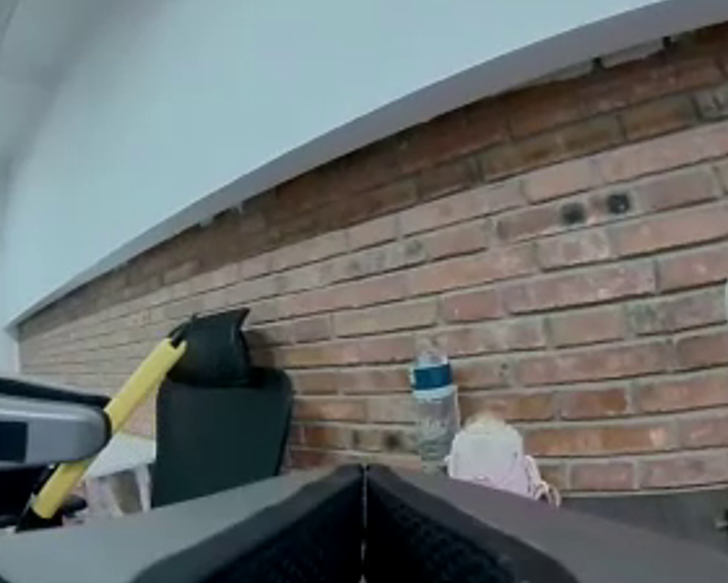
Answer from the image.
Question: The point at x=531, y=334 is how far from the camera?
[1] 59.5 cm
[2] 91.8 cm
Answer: 1

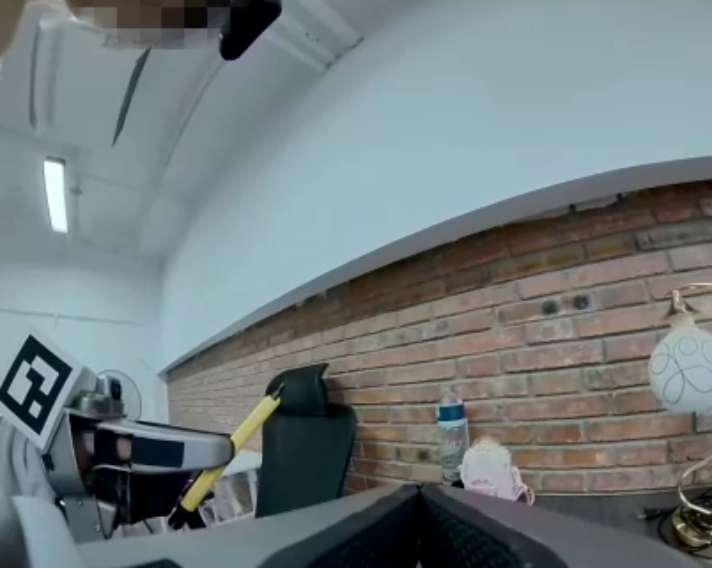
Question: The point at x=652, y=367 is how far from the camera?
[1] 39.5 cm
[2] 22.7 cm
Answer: 2

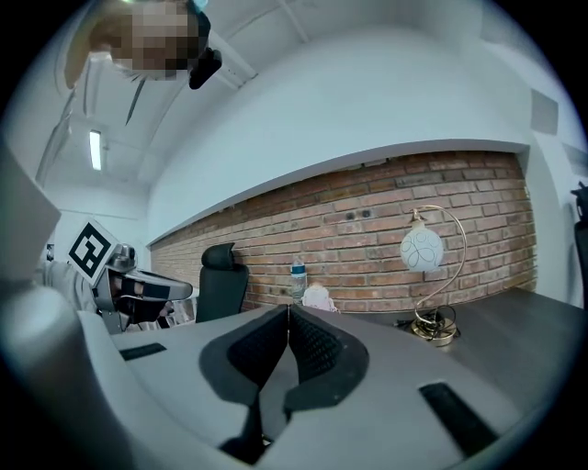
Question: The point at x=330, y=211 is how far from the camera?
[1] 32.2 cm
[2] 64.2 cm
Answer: 2

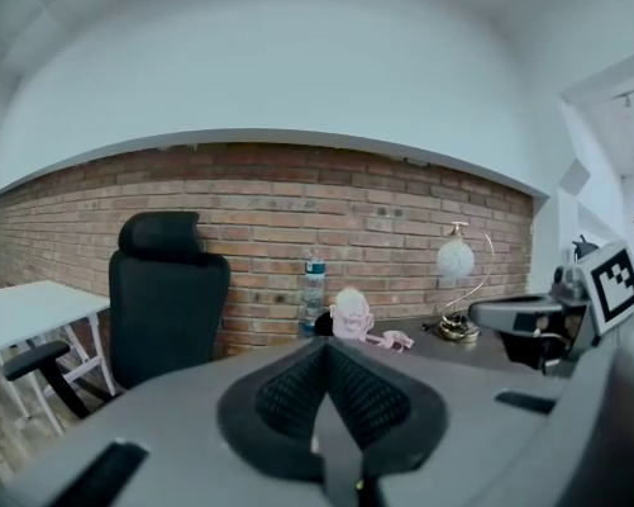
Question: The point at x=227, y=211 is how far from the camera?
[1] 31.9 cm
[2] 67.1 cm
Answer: 2

